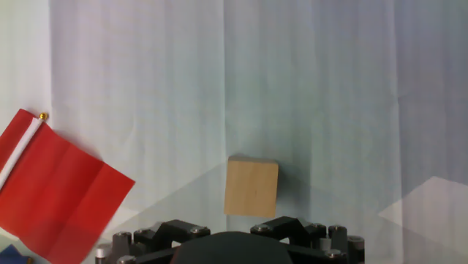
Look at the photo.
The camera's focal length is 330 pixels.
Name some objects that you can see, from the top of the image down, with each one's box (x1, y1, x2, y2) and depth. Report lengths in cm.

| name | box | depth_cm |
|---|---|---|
| red flag | [0, 109, 135, 264] | 41.8 |
| wooden block | [224, 156, 279, 218] | 36.8 |

